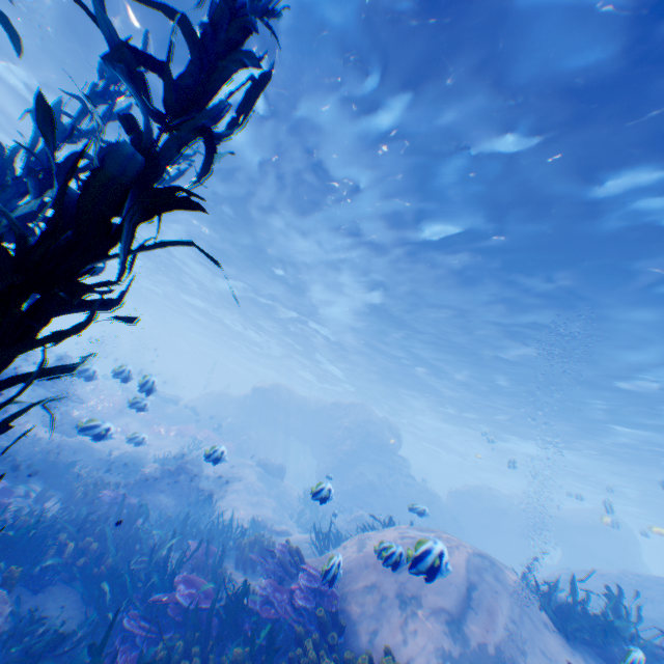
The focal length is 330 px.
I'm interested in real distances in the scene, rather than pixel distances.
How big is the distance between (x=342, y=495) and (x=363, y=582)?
63.5 ft

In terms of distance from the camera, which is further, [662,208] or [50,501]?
[50,501]

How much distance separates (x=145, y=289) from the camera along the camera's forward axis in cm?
3716

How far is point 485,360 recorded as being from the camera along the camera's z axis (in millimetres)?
19078

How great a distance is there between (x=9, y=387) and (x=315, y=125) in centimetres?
1085

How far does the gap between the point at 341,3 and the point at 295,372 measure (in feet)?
127

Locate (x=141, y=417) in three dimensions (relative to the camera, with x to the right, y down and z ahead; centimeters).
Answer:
(-1505, 677, 2625)

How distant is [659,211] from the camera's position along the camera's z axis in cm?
837

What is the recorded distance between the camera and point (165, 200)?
1562 millimetres

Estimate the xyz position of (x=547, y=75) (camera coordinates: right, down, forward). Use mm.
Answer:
(4509, -5378, 6953)

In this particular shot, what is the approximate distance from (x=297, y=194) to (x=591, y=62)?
939 cm

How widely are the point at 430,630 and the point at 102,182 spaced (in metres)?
7.78

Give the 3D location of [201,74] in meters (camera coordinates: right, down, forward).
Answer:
(-0.91, -1.79, 2.31)

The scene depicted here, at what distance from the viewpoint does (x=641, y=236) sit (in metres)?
9.10

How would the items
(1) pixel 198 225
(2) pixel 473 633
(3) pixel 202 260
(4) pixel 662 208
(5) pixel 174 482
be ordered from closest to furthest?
1. (2) pixel 473 633
2. (4) pixel 662 208
3. (5) pixel 174 482
4. (1) pixel 198 225
5. (3) pixel 202 260

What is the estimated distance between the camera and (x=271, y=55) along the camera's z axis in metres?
8.91

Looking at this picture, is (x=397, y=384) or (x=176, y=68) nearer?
(x=176, y=68)

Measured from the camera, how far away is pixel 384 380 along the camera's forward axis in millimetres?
30297

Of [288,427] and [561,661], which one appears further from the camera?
[288,427]

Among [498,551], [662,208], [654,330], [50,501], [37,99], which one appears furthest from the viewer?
[498,551]

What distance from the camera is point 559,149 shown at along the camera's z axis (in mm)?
8078

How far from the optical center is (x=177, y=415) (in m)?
27.7

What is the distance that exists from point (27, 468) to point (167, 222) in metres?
15.0
